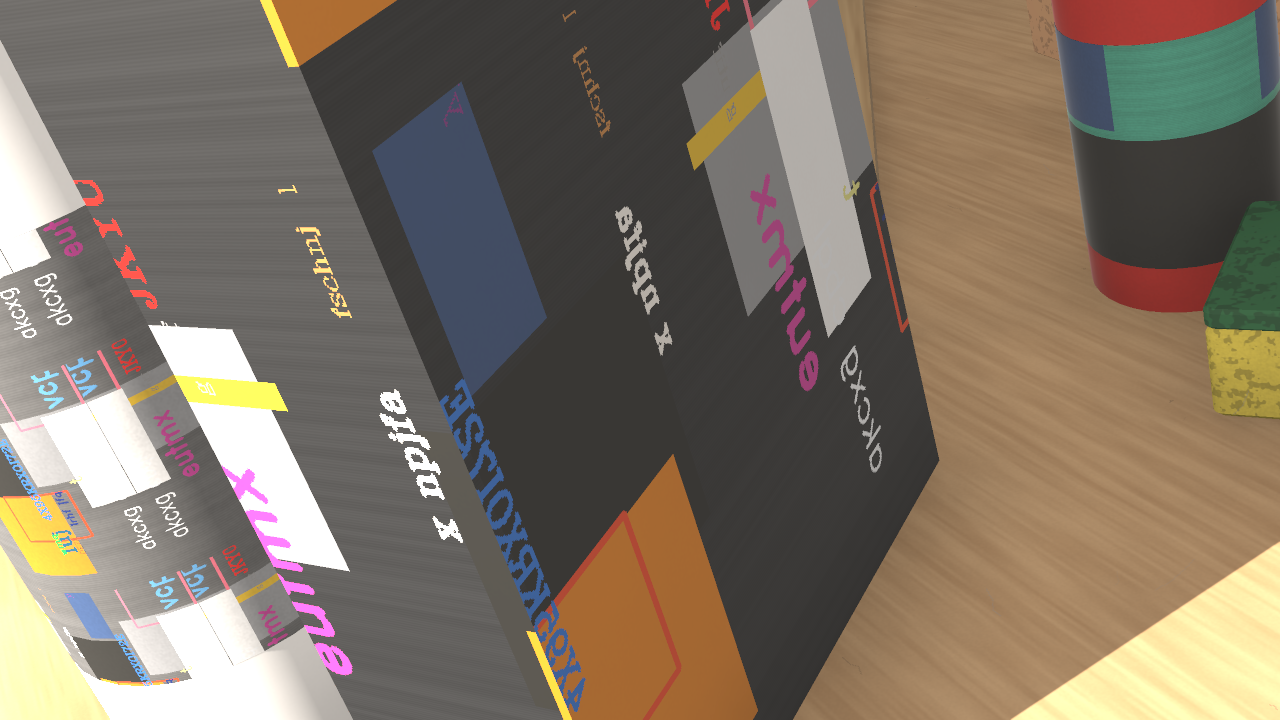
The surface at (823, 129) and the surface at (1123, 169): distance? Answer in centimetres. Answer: 12.4 centimetres.
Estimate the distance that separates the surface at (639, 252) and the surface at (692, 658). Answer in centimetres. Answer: 8.5 centimetres.
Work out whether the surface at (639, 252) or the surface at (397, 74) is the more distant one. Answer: The surface at (639, 252).
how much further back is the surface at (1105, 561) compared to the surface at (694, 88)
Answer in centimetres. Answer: 6.5 centimetres.
